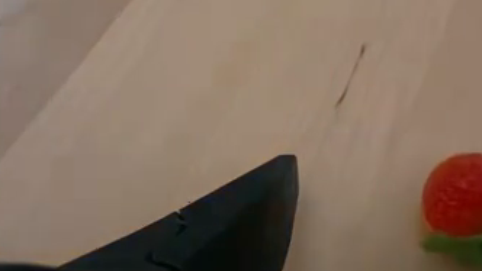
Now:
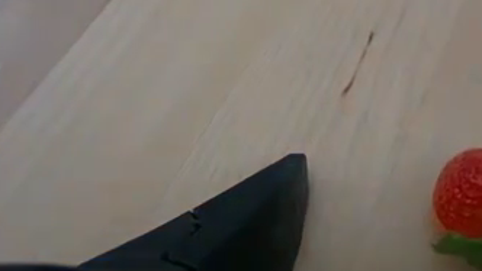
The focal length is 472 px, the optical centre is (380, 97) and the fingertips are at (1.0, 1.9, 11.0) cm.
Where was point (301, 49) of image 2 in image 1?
[297, 63]
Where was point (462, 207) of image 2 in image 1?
[447, 209]
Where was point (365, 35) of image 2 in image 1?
[357, 48]
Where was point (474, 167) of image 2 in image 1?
[458, 171]
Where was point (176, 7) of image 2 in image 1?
[177, 24]
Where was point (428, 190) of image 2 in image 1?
[417, 193]
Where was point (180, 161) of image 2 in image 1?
[186, 169]
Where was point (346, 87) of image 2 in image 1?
[339, 98]
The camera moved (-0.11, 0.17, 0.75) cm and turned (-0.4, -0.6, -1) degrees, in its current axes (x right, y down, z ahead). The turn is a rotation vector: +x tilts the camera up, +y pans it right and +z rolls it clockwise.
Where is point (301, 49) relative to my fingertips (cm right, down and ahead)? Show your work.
Same point in image 1: (297, 63)
Lens distortion: small
With the camera's turn undone = (297, 63) rotated by (0.4, 0.6, 1) degrees = (303, 58)
Disparity in y = 58 - 49 = 9 px, too small to triangulate
Depth ≈ 12.4 cm
Right of the camera = (x - centre x) * depth / focal length = (301 - 380) * 12.4 / 472 = -2.1 cm
Down from the camera = (y - centre y) * depth / focal length = (49 - 97) * 12.4 / 472 = -1.3 cm
From the fingertips = (right, down, depth) - fingertips = (-2.1, -1.3, 12.4) - (1.0, 1.9, 11.0) = (-3.1, -3.2, 1.4) cm
Between the fingers? no
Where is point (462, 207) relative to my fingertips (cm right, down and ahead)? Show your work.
Same point in image 1: (447, 209)
Lens distortion: small
With the camera's turn undone = (447, 209) rotated by (0.4, 0.6, 1) degrees = (450, 207)
Disparity in x = 450 - 462 = -12 px
Pixels from centre = 450 - 380 = 70 px
Depth = (focal length * move right - pixels from centre * move ahead) / disparity = (472 * (-0.11) - 70 * 0.75) / (-12) = (-51.92 - 52.5) / (-12) = -104.42 / (-12) = 8.7 cm
Right of the camera = (x - centre x) * depth / focal length = (462 - 380) * 8.7 / 472 = 1.5 cm
Down from the camera = (y - centre y) * depth / focal length = (207 - 97) * 8.7 / 472 = 2.0 cm
From the fingertips = (right, down, depth) - fingertips = (1.5, 2.0, 8.7) - (1.0, 1.9, 11.0) = (0.5, 0.1, -2.3) cm
Between the fingers? yes
